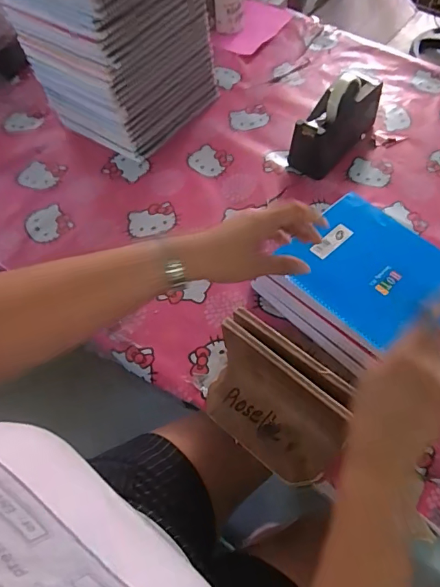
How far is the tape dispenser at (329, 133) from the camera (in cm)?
79.4
